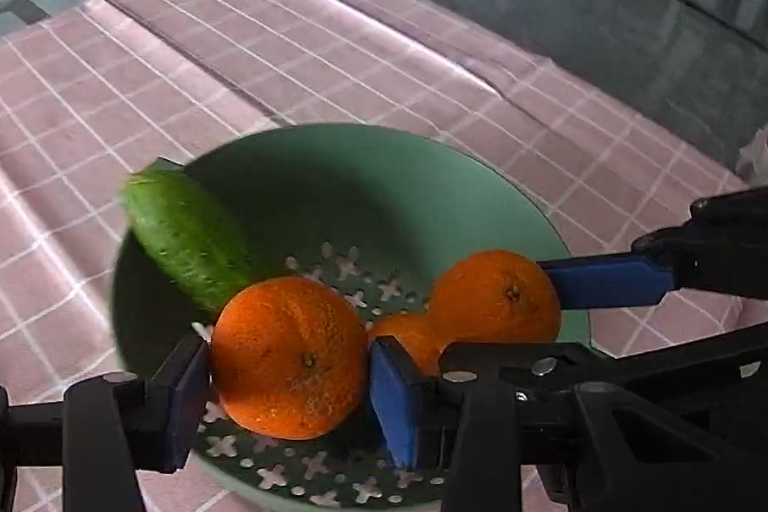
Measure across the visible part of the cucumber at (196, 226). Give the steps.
Real span ≈ 3.5 cm
Opposite edges: (154, 261), (222, 205)
Span in pixels = √((222 − 154)² + (261 − 205)²) = 88 px
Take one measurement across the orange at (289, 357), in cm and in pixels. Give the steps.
Real span ≈ 3.8 cm
Opposite edges: (289, 276), (289, 438)
Span in pixels = 438 − 276 = 162 px
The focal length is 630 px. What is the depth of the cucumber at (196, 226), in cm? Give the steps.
Depth = focal length × real span / span in pixels = 630 × 3.5 / 88 = 25.1 cm
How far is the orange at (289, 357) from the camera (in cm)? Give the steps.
Depth = focal length × real span / span in pixels = 630 × 3.8 / 162 = 14.8 cm
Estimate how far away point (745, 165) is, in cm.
77.8
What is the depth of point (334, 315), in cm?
14.5
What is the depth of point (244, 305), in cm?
14.2
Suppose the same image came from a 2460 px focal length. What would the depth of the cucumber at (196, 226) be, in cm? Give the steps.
Depth = focal length × real span / span in pixels = 2460 × 3.5 / 88 = 97.8 cm
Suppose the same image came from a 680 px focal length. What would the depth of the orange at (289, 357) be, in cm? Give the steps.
Depth = focal length × real span / span in pixels = 680 × 3.8 / 162 = 16.0 cm
